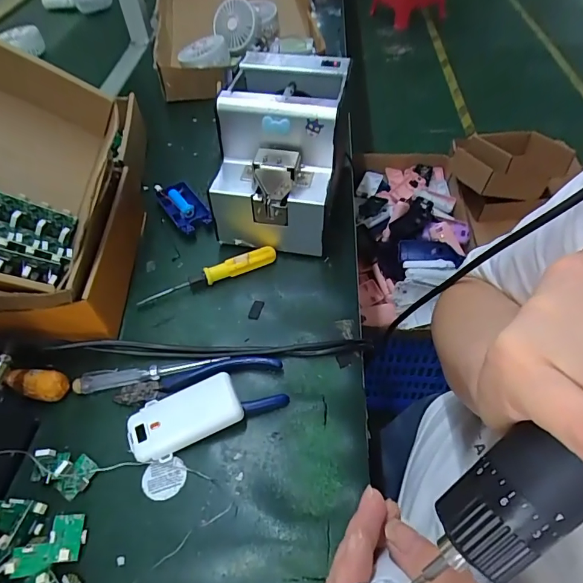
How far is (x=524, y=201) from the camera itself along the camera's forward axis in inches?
36.74

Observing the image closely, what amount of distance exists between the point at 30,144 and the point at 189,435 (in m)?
0.33

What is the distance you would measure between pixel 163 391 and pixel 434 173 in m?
0.93

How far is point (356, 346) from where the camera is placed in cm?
40.8

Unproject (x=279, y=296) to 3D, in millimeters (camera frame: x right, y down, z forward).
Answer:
(-13, 5, 452)

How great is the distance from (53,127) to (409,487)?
50.0cm

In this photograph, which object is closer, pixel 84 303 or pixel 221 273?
pixel 84 303

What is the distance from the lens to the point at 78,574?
0.30 meters

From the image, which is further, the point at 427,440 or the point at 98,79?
the point at 98,79

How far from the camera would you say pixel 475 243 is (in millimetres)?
891

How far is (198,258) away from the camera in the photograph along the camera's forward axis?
49.4 centimetres

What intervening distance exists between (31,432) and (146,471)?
11.7 cm

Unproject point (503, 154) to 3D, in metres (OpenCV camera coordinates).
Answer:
(0.442, -0.285, 0.887)

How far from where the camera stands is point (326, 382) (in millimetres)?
387

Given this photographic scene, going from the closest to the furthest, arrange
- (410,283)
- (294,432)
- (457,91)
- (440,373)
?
(294,432), (410,283), (440,373), (457,91)

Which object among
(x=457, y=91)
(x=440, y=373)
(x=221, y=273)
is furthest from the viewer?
(x=457, y=91)

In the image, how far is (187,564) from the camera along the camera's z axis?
11.88 inches

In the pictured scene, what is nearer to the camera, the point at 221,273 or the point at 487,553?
the point at 487,553

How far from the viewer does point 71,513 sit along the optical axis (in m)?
0.32

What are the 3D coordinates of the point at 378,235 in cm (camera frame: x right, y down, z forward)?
(19.1, -12.2, 93.0)

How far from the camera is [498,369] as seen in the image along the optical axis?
153mm

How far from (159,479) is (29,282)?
189 millimetres

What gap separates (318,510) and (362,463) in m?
0.05
